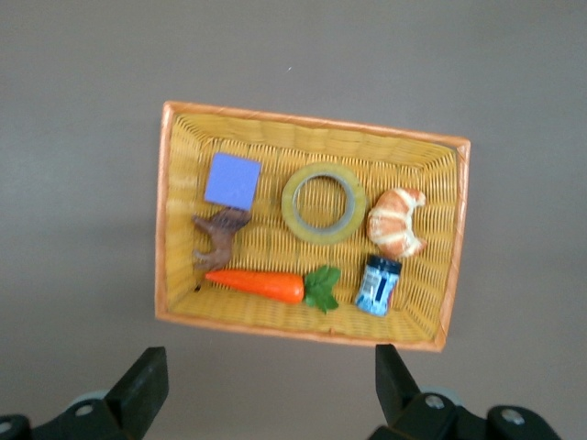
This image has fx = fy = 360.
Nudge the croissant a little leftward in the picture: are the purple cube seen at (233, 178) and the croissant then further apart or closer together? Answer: Closer together
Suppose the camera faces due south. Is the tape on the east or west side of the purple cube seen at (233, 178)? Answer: West
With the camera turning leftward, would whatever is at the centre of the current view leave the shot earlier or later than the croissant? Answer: Later
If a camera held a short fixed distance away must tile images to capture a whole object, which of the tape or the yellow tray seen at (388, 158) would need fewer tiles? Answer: The tape
